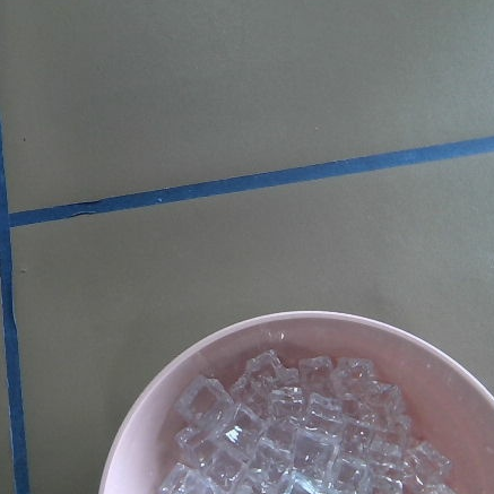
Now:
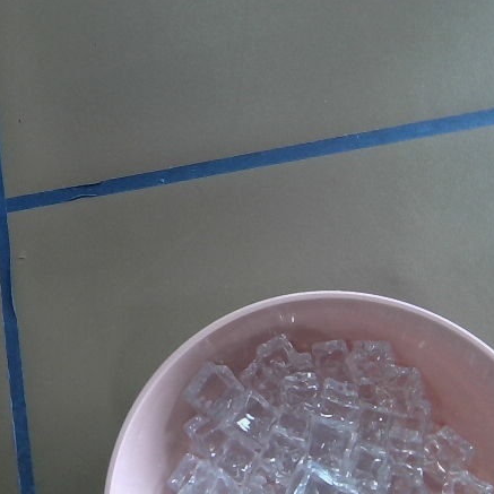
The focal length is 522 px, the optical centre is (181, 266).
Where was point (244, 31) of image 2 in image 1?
[241, 59]
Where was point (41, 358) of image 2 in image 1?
[39, 368]
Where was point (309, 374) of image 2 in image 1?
[295, 389]
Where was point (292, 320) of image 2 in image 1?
[281, 337]
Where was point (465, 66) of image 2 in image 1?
[449, 98]
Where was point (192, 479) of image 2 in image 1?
[182, 488]
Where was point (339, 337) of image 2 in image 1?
[325, 354]
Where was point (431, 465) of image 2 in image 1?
[410, 478]
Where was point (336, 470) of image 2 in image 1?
[319, 481]
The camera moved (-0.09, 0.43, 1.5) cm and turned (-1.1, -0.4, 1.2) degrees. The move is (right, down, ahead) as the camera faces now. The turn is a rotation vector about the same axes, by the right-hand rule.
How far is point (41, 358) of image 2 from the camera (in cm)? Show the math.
Match in image 1: (39, 368)
Lens distortion: small
Without the rotation = (39, 368) rotated by (1.1, 0.4, -1.2) degrees = (45, 360)
Disparity in x = 45 - 41 = 4 px, too small to triangulate
Depth ~ 34.7 cm
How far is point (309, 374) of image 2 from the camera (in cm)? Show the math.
Match in image 1: (295, 389)
Lens distortion: small
Without the rotation = (295, 389) rotated by (1.1, 0.4, -1.2) degrees = (301, 376)
Disparity in x = 301 - 309 = -8 px, too small to triangulate
Depth ~ 28.9 cm
